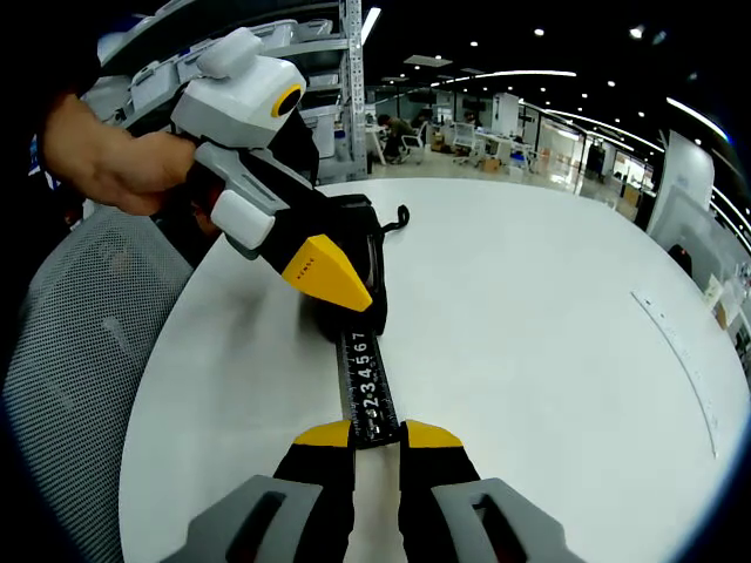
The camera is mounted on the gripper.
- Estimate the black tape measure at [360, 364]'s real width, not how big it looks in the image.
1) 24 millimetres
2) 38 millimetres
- 1
